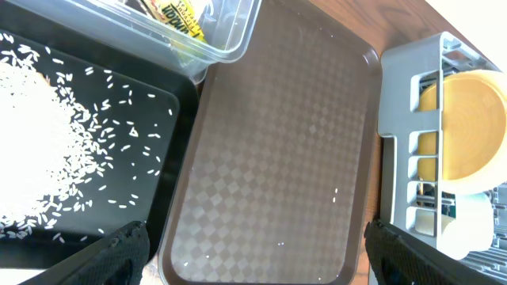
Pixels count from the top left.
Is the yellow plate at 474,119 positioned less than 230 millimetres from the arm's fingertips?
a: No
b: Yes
a
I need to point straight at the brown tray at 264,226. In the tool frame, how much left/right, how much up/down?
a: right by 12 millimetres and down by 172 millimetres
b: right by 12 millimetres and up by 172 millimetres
a
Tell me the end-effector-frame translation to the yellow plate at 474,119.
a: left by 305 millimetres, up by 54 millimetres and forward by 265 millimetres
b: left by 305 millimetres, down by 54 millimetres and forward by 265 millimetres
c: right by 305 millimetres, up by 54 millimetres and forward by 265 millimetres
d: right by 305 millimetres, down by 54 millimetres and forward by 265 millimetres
d
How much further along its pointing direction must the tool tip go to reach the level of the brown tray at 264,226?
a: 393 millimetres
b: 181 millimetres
b
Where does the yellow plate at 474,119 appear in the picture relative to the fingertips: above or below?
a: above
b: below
a
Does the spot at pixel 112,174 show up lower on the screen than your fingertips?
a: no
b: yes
a
